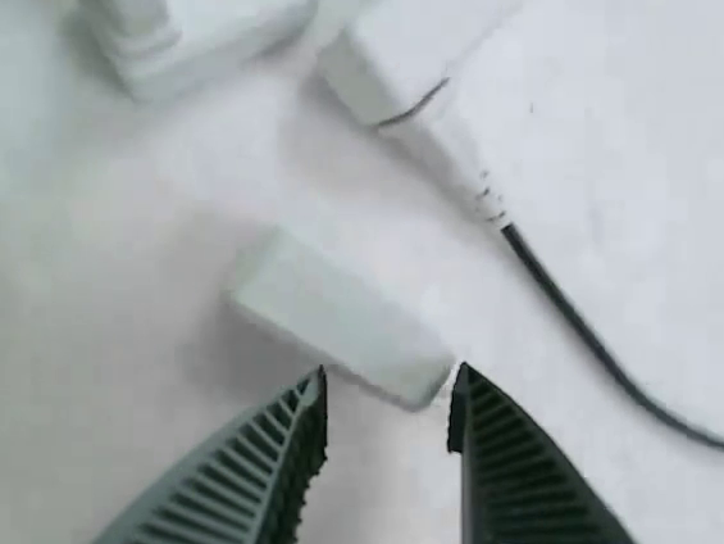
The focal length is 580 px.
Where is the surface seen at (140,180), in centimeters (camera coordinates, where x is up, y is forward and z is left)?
(2.1, 13.4, 5.1)

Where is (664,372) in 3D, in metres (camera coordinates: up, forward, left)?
(-0.027, 0.157, -0.082)

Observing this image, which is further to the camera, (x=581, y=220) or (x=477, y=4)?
(x=581, y=220)

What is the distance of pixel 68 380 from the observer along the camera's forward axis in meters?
0.131

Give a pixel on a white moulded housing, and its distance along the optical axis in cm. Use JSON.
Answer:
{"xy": [181, 27], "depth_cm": 11.2}

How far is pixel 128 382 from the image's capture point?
134mm

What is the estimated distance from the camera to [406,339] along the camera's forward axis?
0.451 feet

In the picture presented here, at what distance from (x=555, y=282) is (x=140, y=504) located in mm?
110

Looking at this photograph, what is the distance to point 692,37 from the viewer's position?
0.156m

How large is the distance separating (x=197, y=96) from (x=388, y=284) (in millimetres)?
63

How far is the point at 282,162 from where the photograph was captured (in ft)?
0.455

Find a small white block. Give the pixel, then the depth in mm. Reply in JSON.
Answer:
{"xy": [335, 311], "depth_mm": 135}

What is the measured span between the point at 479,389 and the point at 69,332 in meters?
0.092

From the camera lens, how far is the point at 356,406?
143mm

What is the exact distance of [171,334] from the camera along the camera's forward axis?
135mm

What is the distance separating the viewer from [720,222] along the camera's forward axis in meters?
0.159

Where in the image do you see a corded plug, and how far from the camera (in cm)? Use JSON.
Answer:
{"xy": [397, 64], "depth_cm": 11.9}

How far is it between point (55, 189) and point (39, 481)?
0.217 ft

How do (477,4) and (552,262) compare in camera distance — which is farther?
(552,262)
